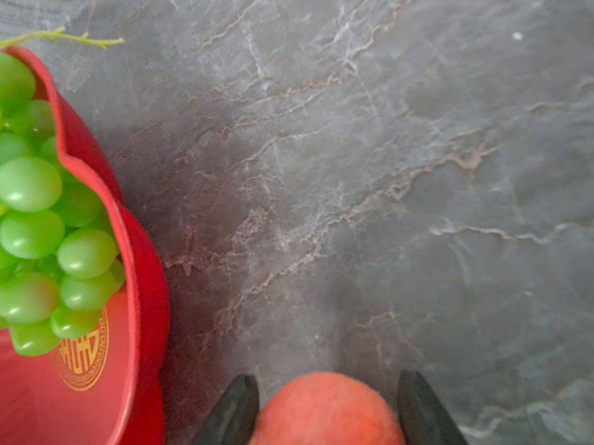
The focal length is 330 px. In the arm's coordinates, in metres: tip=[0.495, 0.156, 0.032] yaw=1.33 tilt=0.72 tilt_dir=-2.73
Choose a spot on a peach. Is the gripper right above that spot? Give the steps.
Peach: pixel (326, 439)
Where the gripper would land: (328, 391)
Offset right in the picture: about 0.008 m
Offset up in the picture: about -0.001 m
Picture right, in the arm's axes = (cos(yaw), sin(yaw)) = (cos(1.33), sin(1.33)) = (0.238, 0.971)
Picture up, in the arm's axes = (-sin(yaw), cos(yaw)) = (-0.971, 0.238)
Move = offset right * picture right + offset up * picture up = 0.008 * (0.238, 0.971) + (-0.001) * (-0.971, 0.238) = (0.003, 0.008) m
Goal = tip + move = (0.495, 0.156) + (0.003, 0.008) = (0.498, 0.164) m
Length of the move = sqrt(0.003^2 + 0.008^2) = 0.009 m
Lined up (within 0.02 m)? 0.009 < 0.02, so yes
